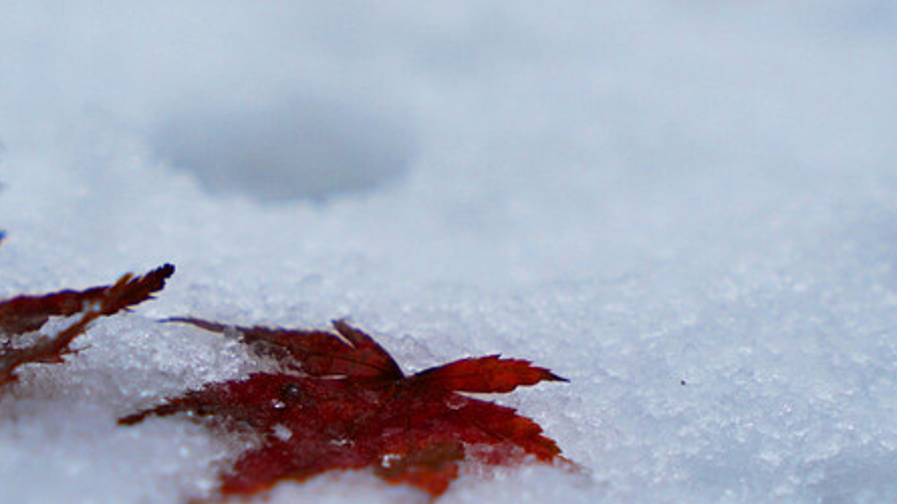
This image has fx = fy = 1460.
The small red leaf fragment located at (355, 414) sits 15.5 centimeters from the camera.
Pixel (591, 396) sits 16.4 centimeters from the camera.
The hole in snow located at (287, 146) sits 23.3 centimeters from the camera.
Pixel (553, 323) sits 17.5 centimeters from the camera.
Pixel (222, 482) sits 14.5 centimeters from the camera.
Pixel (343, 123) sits 23.8 centimeters from the camera.
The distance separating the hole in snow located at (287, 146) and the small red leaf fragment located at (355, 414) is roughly 8.5 centimeters.
